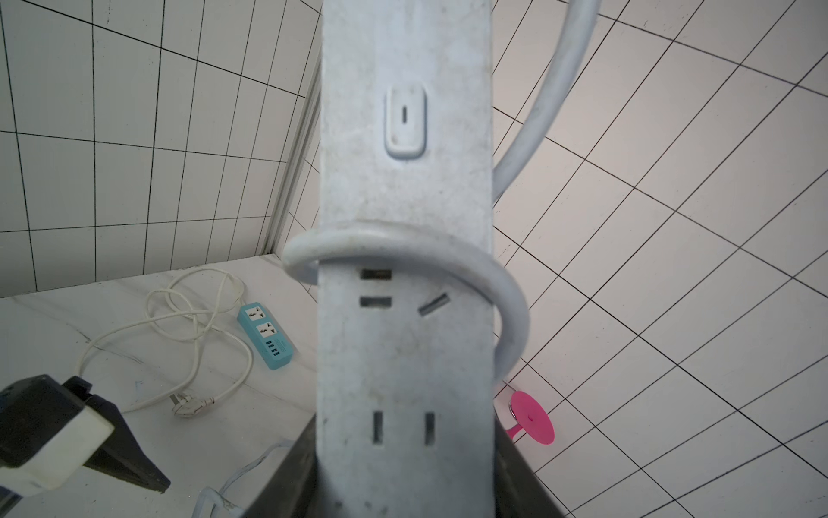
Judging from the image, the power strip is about sixteen centimetres long.
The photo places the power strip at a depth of sixty-four centimetres.
